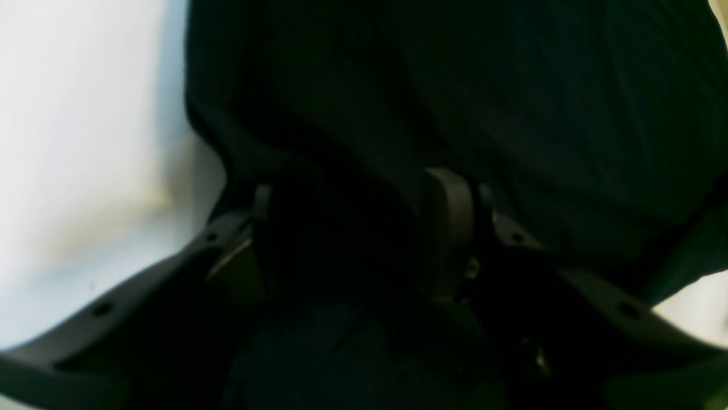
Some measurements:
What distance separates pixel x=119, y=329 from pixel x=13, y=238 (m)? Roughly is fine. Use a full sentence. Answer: A straight line from pixel x=119, y=329 to pixel x=13, y=238 would be 0.09 metres long.
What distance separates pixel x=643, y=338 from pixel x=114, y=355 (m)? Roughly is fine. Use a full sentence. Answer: A straight line from pixel x=643, y=338 to pixel x=114, y=355 would be 0.09 metres long.
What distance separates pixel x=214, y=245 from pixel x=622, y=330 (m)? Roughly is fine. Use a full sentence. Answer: A straight line from pixel x=214, y=245 to pixel x=622, y=330 would be 0.09 metres long.
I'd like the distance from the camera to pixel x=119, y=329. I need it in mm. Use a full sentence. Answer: The depth of pixel x=119, y=329 is 53 millimetres.
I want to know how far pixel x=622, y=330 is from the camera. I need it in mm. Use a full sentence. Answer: The range from the camera to pixel x=622, y=330 is 53 millimetres.
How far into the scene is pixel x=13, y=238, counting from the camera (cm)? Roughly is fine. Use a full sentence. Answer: Seen from the camera, pixel x=13, y=238 lies at a depth of 10 centimetres.
